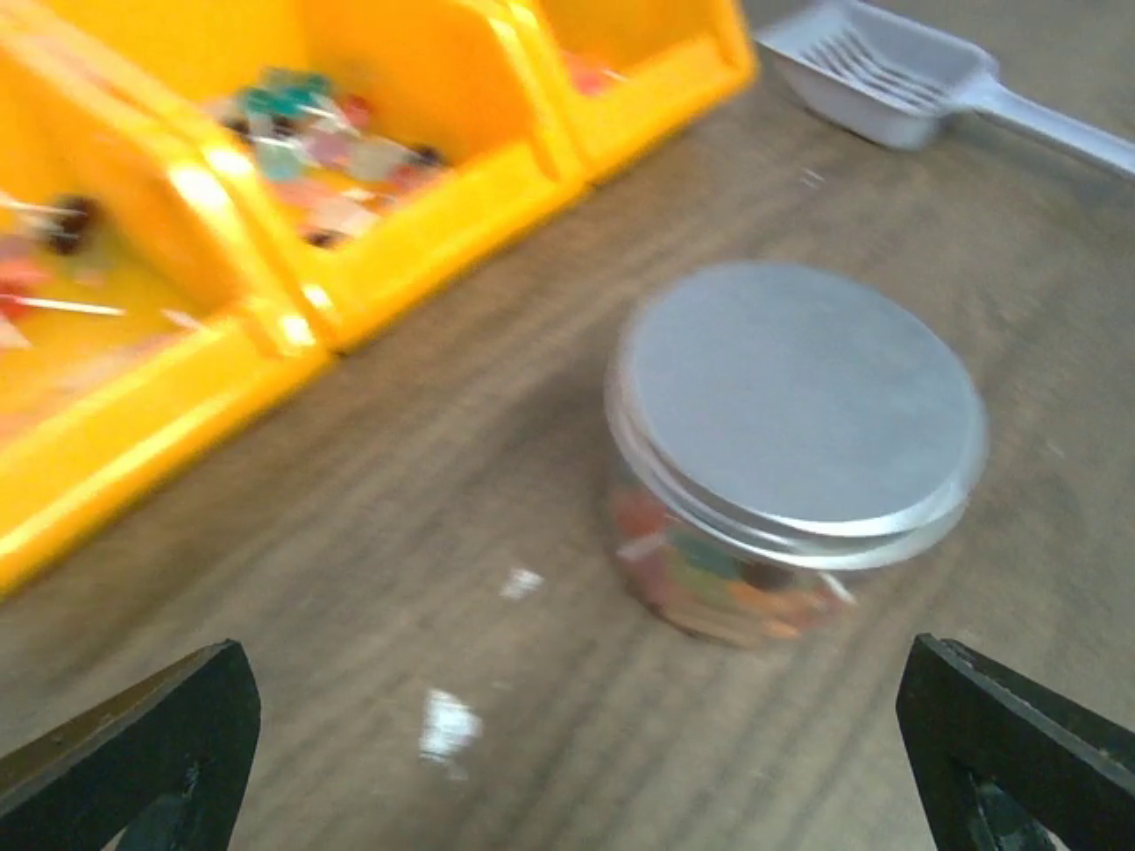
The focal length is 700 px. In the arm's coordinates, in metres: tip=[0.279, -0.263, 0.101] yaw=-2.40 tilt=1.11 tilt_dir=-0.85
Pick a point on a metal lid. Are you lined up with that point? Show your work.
Metal lid: at (793, 403)
Where the gripper would land, going straight down: (566, 808)
Gap right in the picture ≈ 0.049 m
Gap up in the picture ≈ 0.068 m
Picture right, in the arm's axes = (cos(yaw), sin(yaw)) = (cos(-2.40), sin(-2.40)) = (-0.737, -0.675)
Picture up, in the arm's axes = (-sin(yaw), cos(yaw)) = (0.675, -0.737)
Move = gap right × picture right + gap up × picture up = 0.049 × (-0.737, -0.675) + 0.068 × (0.675, -0.737) = (0.010, -0.083) m
Target = tip + move = (0.279, -0.263) + (0.010, -0.083) = (0.289, -0.346) m
Length of the move = √(0.010² + (-0.083)²) = 0.084 m
Lined up (within 0.02 m)? 0.084 ≥ 0.02, so no
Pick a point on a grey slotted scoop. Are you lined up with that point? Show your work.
Grey slotted scoop: at (884, 75)
Where the gripper would land, going straight down: (566, 808)
Gap right in the picture ≈ 0.174 m
Gap up in the picture ≈ 0.357 m
Picture right, in the arm's axes = (cos(yaw), sin(yaw)) = (cos(-2.40), sin(-2.40)) = (-0.737, -0.675)
Picture up, in the arm's axes = (-sin(yaw), cos(yaw)) = (0.675, -0.737)
Move = gap right × picture right + gap up × picture up = 0.174 × (-0.737, -0.675) + 0.357 × (0.675, -0.737) = (0.113, -0.381) m
Target = tip + move = (0.279, -0.263) + (0.113, -0.381) = (0.392, -0.644) m
Length of the move = √(0.113² + (-0.381)²) = 0.397 m
Lined up (within 0.02 m)? 0.397 ≥ 0.02, so no
